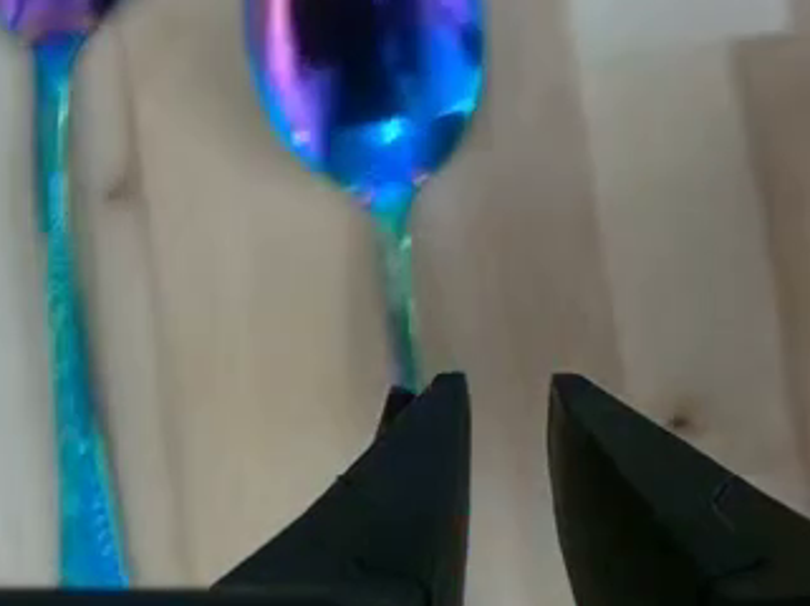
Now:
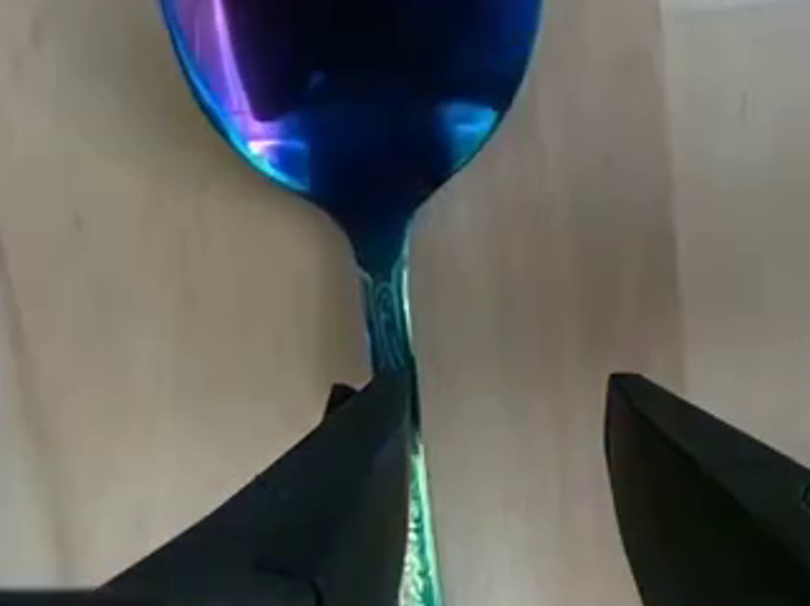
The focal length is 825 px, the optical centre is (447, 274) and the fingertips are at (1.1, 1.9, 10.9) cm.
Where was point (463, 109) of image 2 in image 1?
[441, 119]
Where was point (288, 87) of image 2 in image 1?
[328, 109]
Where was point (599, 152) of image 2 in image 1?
[541, 163]
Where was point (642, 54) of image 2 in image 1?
[565, 89]
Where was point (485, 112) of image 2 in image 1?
[456, 119]
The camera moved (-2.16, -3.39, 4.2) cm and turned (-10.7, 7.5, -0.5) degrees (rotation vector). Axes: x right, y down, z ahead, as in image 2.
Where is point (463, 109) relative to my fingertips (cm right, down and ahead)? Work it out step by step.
Same point in image 1: (441, 119)
Lens distortion: small
Without the rotation = (441, 119) rotated by (10.7, -7.5, 0.5) degrees = (331, -52)
Shift in y = -52 - 109 = -161 px
Pixels from centre = -52 - 274 = -326 px
Depth = (focal length * move down - pixels from centre * move ahead) / shift = (825 * (-3.39) - (-326) * 4.2) / (-161) = (-2796.75 - (-1369.2)) / (-161) = -1427.55 / (-161) = 8.9 cm
Right of the camera = (x - centre x) * depth / focal length = (463 - 447) * 8.9 / 825 = 0.2 cm
Down from the camera = (y - centre y) * depth / focal length = (109 - 274) * 8.9 / 825 = -1.8 cm
Offset = (right, down, depth) - fingertips = (0.2, -1.8, 8.9) - (1.1, 1.9, 10.9) = (-0.9, -3.7, -2.0) cm
Between the fingers? no
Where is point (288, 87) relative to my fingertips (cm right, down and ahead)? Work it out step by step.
Same point in image 1: (328, 109)
Lens distortion: small
Without the rotation = (328, 109) rotated by (10.7, -7.5, 0.5) degrees = (206, -69)
Shift in y = -69 - 87 = -156 px
Pixels from centre = -69 - 274 = -343 px
Depth = (focal length * move down - pixels from centre * move ahead) / shift = (825 * (-3.39) - (-343) * 4.2) / (-156) = (-2796.75 - (-1440.6)) / (-156) = -1356.15 / (-156) = 8.7 cm
Right of the camera = (x - centre x) * depth / focal length = (288 - 447) * 8.7 / 825 = -1.7 cm
Down from the camera = (y - centre y) * depth / focal length = (87 - 274) * 8.7 / 825 = -2.0 cm
Offset = (right, down, depth) - fingertips = (-1.7, -2.0, 8.7) - (1.1, 1.9, 10.9) = (-2.8, -3.9, -2.2) cm
Between the fingers? no
